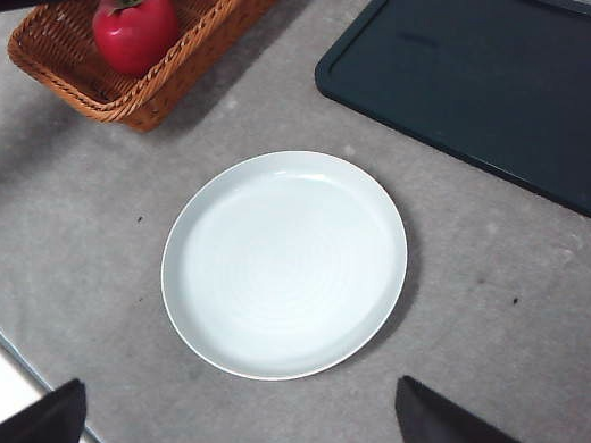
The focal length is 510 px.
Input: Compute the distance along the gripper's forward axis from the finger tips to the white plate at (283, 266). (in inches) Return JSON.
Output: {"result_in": 10.3}
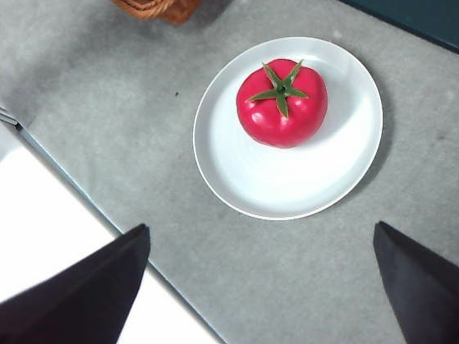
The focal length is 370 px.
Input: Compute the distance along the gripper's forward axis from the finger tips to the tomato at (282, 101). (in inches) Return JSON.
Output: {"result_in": 7.7}
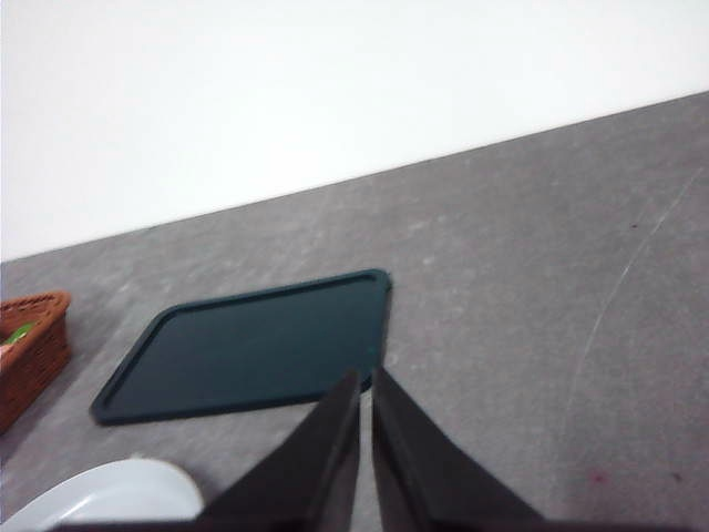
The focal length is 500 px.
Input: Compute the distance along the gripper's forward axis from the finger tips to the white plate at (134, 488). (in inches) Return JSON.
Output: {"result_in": 6.6}
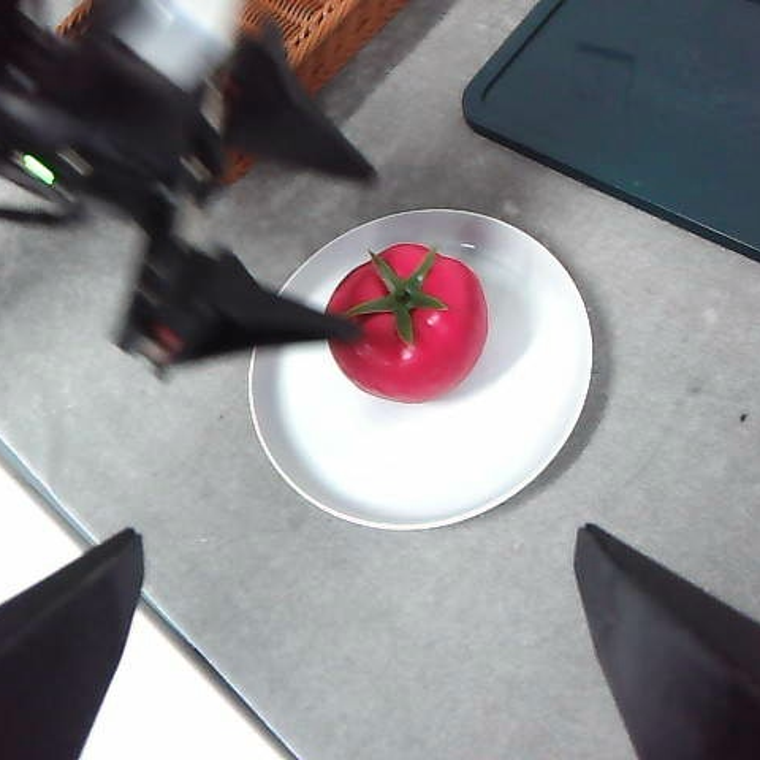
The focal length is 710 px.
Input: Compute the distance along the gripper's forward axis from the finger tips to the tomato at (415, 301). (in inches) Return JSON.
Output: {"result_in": 8.8}
